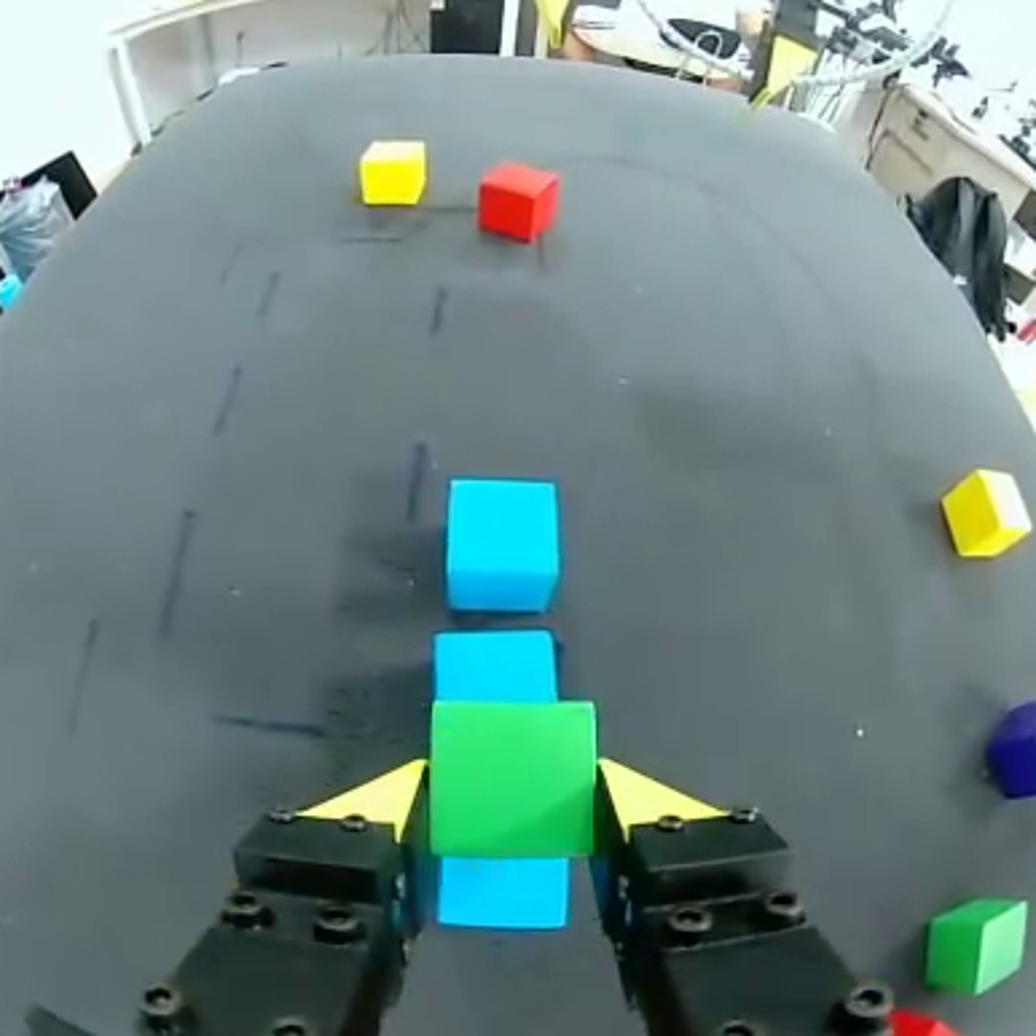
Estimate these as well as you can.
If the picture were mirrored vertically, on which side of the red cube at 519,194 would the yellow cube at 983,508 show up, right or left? Right.
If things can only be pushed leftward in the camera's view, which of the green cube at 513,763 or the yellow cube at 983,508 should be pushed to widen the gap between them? The green cube.
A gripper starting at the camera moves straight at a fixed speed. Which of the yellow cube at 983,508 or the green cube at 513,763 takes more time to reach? The yellow cube.
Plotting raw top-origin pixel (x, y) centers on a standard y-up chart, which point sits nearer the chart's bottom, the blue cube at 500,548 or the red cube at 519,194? The red cube.
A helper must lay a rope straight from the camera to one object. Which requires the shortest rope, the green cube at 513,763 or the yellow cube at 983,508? The green cube.
